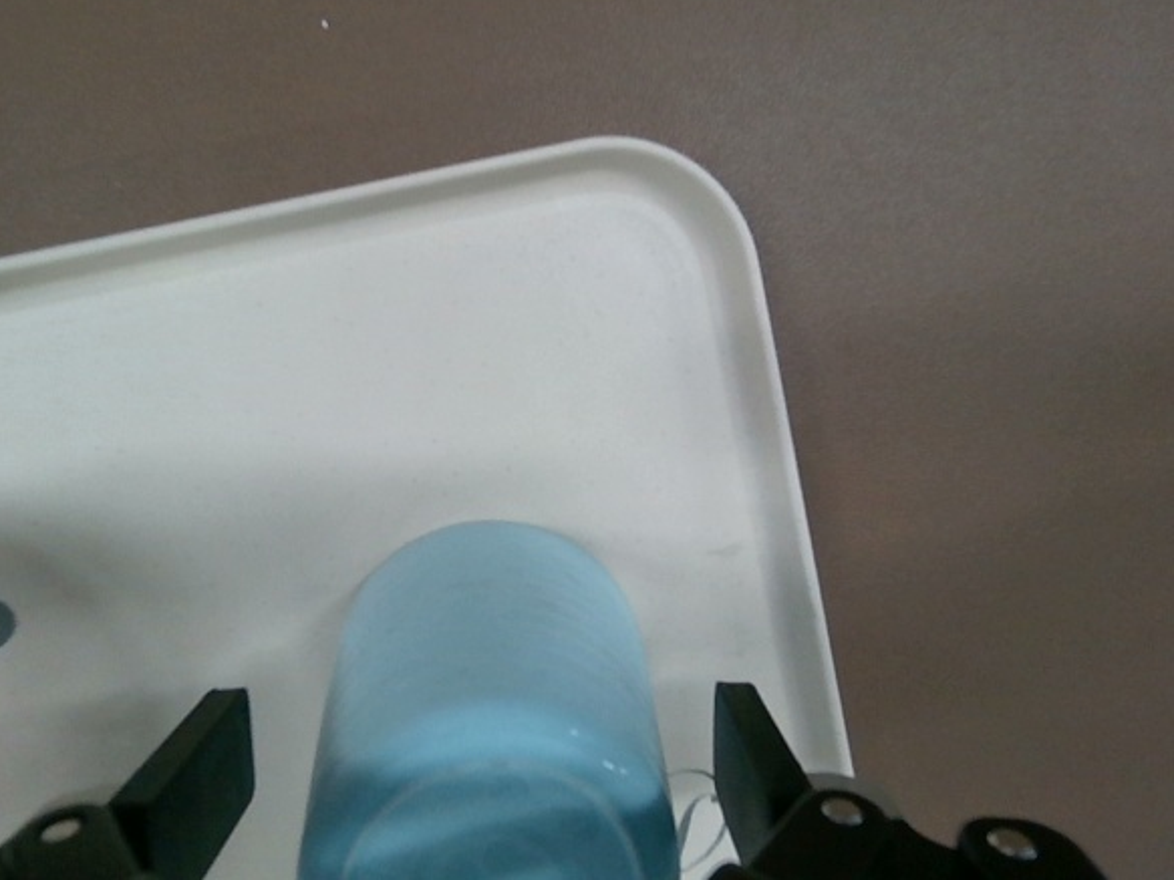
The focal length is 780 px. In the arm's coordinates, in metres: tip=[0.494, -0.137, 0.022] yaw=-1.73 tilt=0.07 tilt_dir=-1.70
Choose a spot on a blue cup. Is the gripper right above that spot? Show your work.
Blue cup: pixel (490, 697)
Where the gripper would land: (486, 650)
Error right in the picture ≈ 0.001 m
Error up in the picture ≈ 0.024 m (measured in the arm's xy plane; from this camera angle, the point appears below the landing spot)
Picture right, in the arm's axes = (cos(yaw), sin(yaw)) = (cos(-1.73), sin(-1.73)) = (-0.159, -0.987)
Picture up, in the arm's axes = (-sin(yaw), cos(yaw)) = (0.987, -0.159)
Move = error right * picture right + error up * picture up = 0.001 * (-0.159, -0.987) + 0.024 * (0.987, -0.159) = (0.024, -0.005) m
New position = tip + move = (0.494, -0.137) + (0.024, -0.005) = (0.518, -0.142) m
Distance to move = sqrt(0.024^2 + (-0.005)^2) = 0.025 m
Lined up (within 0.02 m)? 0.025 >= 0.02, so no
